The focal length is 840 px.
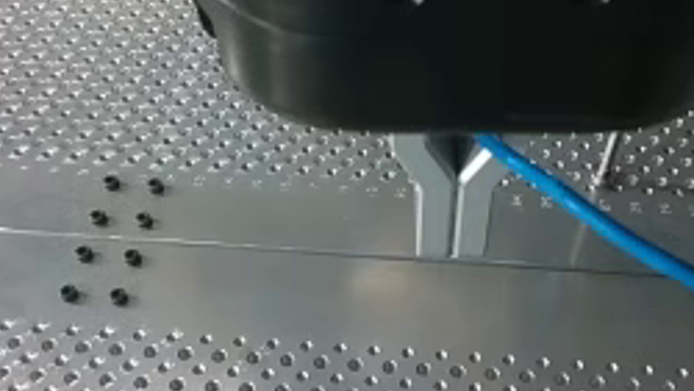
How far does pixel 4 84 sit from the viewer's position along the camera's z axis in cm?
65.3

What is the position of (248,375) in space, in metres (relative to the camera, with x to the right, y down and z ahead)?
(-0.057, 0.104, 0.489)

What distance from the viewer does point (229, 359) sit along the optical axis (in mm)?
497

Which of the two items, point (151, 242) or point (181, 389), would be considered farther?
point (151, 242)

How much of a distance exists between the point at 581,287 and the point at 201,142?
0.283 meters

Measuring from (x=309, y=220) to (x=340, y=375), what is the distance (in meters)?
0.117

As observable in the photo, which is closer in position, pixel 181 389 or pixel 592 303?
pixel 181 389

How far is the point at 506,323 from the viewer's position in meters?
0.508

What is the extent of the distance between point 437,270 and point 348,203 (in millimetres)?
80

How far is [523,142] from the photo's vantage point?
60.6 cm

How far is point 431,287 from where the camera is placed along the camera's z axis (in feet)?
1.727

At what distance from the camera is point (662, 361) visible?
0.489 metres

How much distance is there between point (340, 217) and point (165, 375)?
15.2 cm

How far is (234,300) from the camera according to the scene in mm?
523

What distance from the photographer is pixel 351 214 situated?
0.565m

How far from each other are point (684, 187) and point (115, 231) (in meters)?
0.387

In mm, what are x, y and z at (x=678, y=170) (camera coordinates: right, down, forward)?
(234, -18, 586)

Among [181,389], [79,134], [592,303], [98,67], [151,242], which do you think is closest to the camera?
[181,389]

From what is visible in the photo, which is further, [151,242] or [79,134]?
[79,134]

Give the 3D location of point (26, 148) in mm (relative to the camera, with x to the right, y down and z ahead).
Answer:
(-226, -33, 610)

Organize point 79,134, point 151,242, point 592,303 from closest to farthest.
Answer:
point 592,303
point 151,242
point 79,134

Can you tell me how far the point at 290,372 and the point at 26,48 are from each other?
363 millimetres

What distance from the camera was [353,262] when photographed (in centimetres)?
54.0
